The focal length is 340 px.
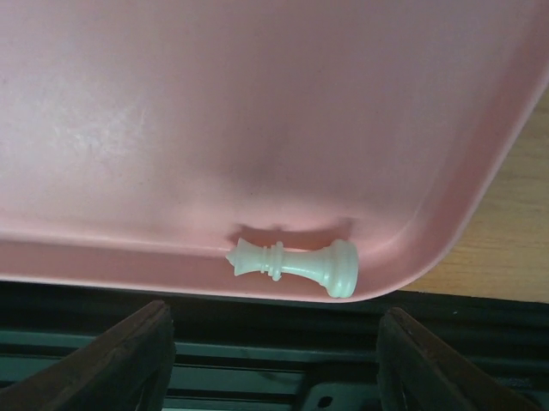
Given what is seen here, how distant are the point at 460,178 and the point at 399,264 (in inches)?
1.37

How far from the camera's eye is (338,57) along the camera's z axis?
84 mm

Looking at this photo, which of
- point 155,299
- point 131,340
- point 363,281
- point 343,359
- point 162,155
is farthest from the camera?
point 343,359

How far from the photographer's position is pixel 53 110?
8.8 centimetres

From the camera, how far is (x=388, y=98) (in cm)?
9.0

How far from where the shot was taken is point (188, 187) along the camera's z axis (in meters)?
0.102

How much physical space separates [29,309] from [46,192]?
70 millimetres

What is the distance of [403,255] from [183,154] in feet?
0.261

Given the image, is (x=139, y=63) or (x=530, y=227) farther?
(x=530, y=227)

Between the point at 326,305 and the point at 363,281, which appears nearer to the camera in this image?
the point at 363,281

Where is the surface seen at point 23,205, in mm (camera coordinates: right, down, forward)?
(-77, 0, 103)

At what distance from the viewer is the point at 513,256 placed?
0.425 feet

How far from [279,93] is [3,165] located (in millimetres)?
81

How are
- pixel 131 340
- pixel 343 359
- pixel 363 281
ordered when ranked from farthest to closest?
pixel 343 359 > pixel 363 281 > pixel 131 340

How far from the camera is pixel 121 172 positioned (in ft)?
0.323

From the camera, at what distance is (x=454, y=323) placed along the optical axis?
0.153 m

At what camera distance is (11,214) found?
0.343ft

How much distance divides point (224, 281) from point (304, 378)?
8.8cm

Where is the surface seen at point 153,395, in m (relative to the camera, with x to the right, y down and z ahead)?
(-0.030, 0.046, 0.081)

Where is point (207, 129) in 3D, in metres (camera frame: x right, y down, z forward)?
(-0.018, -0.021, 0.093)

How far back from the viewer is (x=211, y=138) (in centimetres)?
9.4

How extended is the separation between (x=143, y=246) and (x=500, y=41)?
0.389 feet
